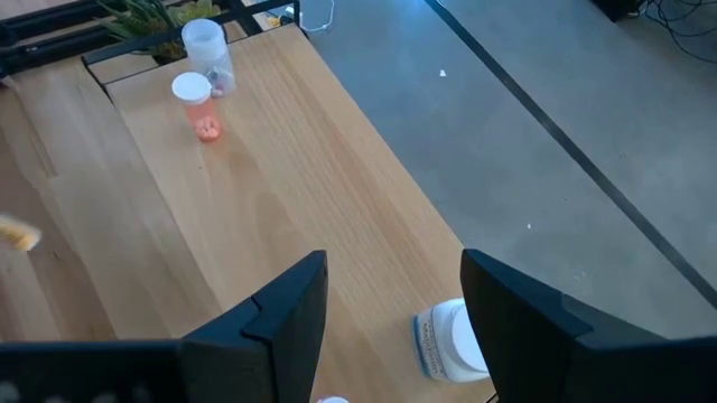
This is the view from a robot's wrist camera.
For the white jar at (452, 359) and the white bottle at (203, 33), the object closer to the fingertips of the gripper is the white jar.
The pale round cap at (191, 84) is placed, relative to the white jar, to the left in this shot.
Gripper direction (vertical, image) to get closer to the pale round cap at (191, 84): up.
